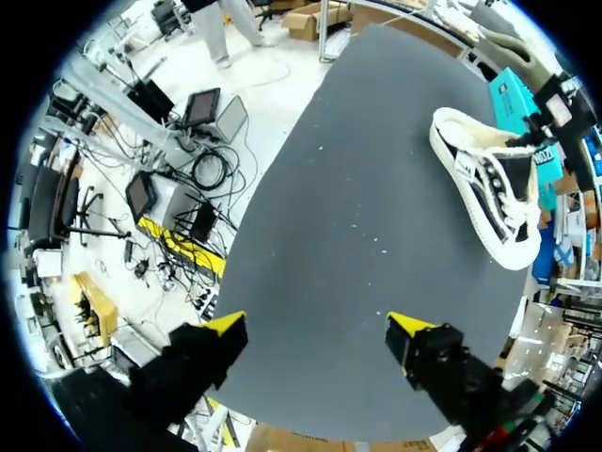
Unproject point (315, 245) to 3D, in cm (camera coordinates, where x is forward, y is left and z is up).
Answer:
(28.8, -0.3, -0.7)

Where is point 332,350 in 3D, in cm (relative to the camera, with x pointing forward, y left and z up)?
(28.0, -3.1, -17.7)

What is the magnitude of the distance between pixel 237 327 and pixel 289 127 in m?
1.097

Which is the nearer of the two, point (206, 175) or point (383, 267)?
point (383, 267)

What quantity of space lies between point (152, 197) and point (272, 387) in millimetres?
942

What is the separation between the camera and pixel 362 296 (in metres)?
0.285

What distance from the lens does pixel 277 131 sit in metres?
0.955

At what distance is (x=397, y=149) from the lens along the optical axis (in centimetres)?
29.7

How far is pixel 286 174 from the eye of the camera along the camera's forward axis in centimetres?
29.4

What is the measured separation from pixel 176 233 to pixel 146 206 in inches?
10.69

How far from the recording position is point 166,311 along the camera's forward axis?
1.025m

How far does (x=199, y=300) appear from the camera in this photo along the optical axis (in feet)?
3.362

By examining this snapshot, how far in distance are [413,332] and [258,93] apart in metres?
1.398

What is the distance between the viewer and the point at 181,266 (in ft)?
3.382

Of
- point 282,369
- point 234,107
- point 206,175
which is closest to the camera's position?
point 282,369

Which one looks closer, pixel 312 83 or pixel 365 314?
pixel 365 314

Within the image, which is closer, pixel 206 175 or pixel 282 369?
pixel 282 369

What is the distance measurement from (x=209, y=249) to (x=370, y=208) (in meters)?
0.947

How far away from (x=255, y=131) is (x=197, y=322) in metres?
1.207

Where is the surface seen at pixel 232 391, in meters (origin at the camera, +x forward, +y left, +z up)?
(0.274, 0.155, -0.290)

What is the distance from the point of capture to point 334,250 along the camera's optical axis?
28.8 cm

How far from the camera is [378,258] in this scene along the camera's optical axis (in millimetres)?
288

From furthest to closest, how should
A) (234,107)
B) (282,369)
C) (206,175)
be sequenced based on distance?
(206,175) → (234,107) → (282,369)
